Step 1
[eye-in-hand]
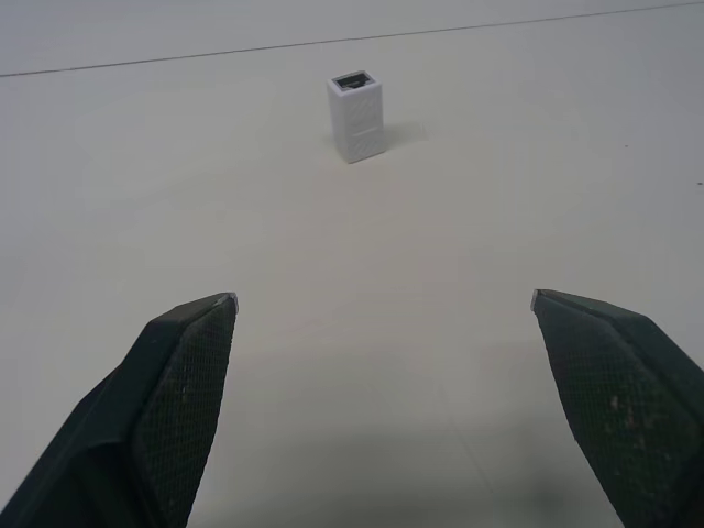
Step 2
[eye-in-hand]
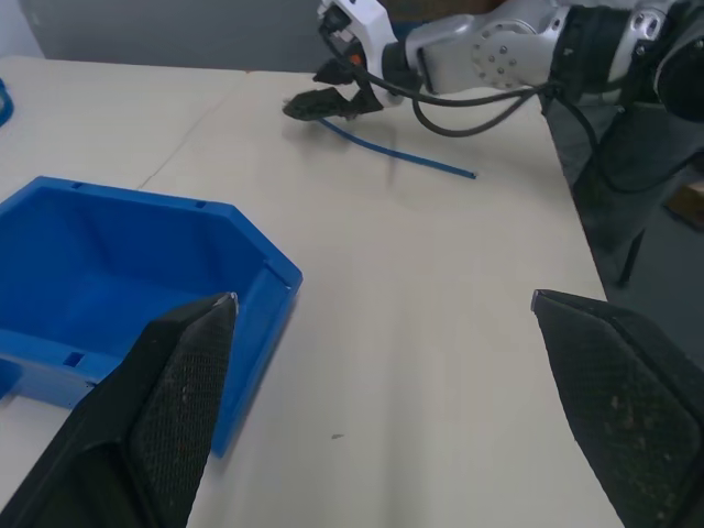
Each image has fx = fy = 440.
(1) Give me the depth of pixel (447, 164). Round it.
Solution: 17 inches.
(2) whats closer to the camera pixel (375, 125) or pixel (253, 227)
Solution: Pixel (253, 227).
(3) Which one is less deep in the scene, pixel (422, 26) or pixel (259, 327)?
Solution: Pixel (259, 327).
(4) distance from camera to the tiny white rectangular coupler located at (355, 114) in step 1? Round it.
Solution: 8 inches.
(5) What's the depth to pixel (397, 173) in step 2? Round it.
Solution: 16 inches.
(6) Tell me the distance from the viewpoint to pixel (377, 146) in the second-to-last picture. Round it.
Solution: 8 inches.
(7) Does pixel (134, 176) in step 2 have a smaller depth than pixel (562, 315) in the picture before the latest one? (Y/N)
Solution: N.
